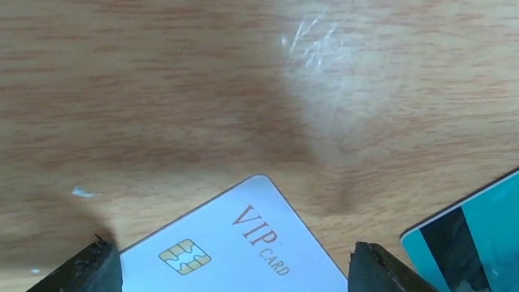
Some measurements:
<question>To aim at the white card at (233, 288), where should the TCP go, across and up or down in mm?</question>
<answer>0 mm to the left, 19 mm down</answer>
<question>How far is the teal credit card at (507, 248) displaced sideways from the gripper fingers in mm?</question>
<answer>85 mm to the right</answer>
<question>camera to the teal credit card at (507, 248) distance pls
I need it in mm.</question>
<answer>~135 mm</answer>
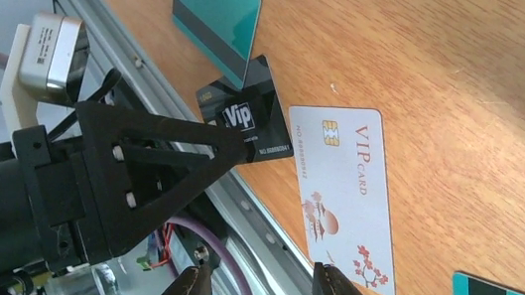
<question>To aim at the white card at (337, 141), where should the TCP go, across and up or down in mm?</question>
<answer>33 mm to the right, 0 mm up</answer>
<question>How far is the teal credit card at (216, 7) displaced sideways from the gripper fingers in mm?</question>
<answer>26 mm to the left</answer>
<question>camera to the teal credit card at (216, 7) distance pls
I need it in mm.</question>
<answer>~216 mm</answer>
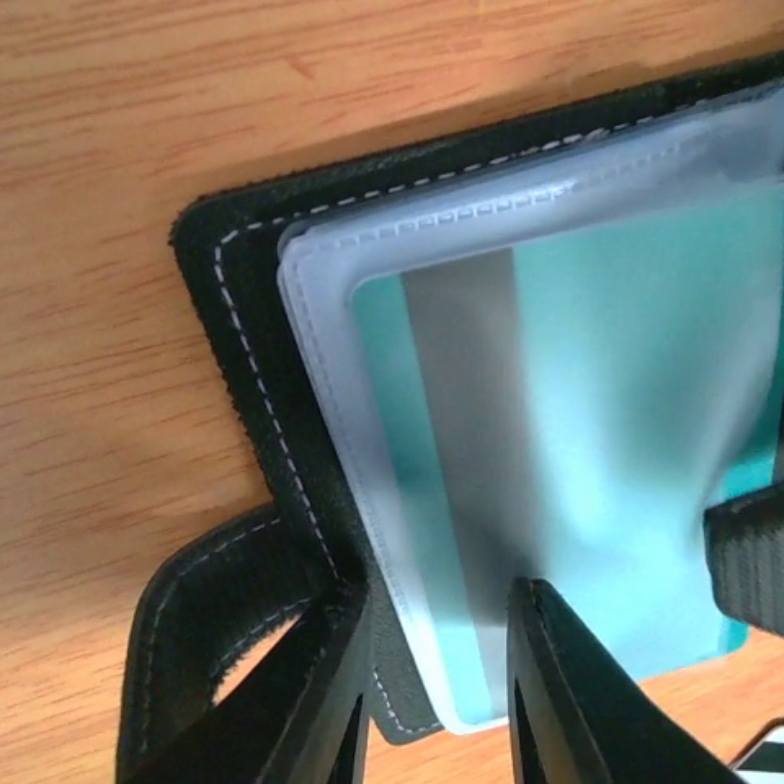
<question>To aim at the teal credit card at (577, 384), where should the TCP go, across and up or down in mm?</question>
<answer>17 mm to the right, 37 mm up</answer>
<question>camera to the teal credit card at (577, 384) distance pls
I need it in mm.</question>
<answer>~81 mm</answer>
